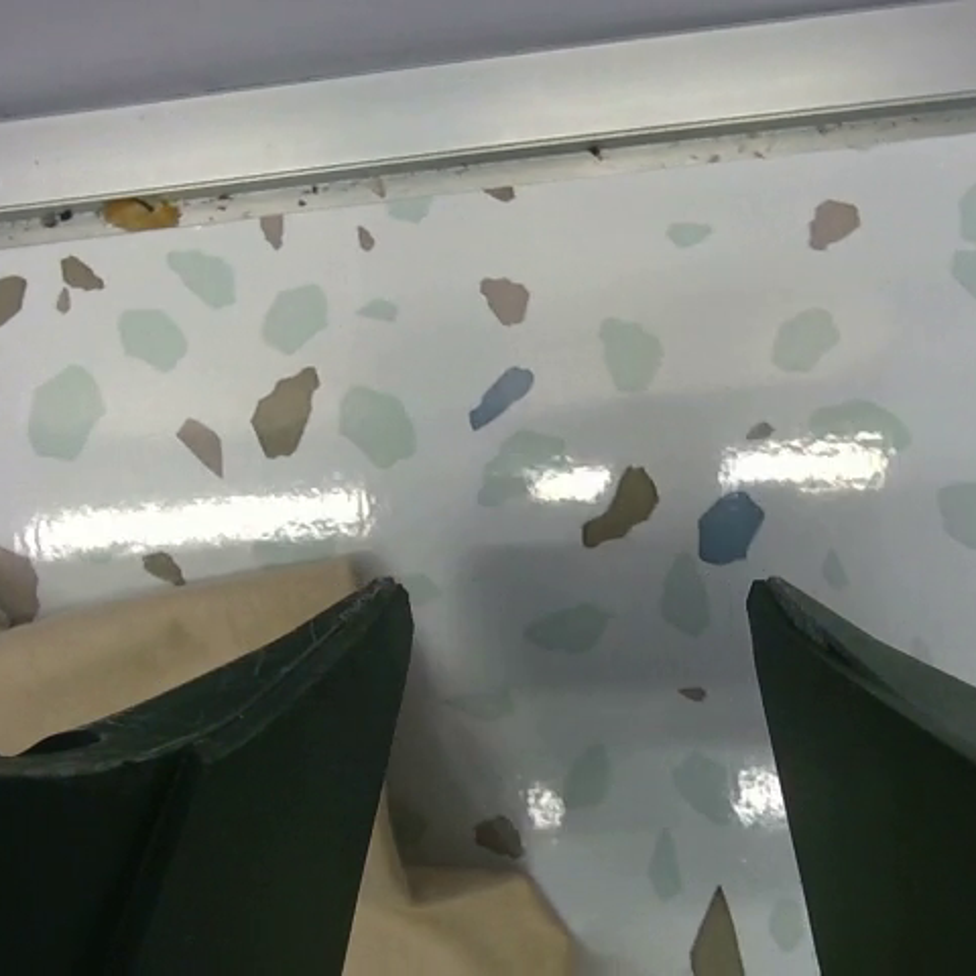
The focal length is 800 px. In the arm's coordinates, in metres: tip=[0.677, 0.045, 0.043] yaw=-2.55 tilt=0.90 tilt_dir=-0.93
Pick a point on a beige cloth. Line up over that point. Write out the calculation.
Beige cloth: at (1, 690)
Where the gripper would land: (582, 588)
Gap right in the picture ≈ -0.112 m
Gap up in the picture ≈ -0.018 m
Picture right, in the arm's axes = (cos(yaw), sin(yaw)) = (cos(-2.55), sin(-2.55)) = (-0.830, -0.558)
Picture up, in the arm's axes = (-sin(yaw), cos(yaw)) = (0.558, -0.830)
Move = gap right × picture right + gap up × picture up = -0.112 × (-0.830, -0.558) + (-0.018) × (0.558, -0.830) = (0.083, 0.077) m
Goal = tip + move = (0.677, 0.045) + (0.083, 0.077) = (0.760, 0.122) m
Distance to move = √(0.083² + 0.077²) = 0.113 m
Lined up to begin with (within 0.02 m)? 0.113 ≥ 0.02, so no
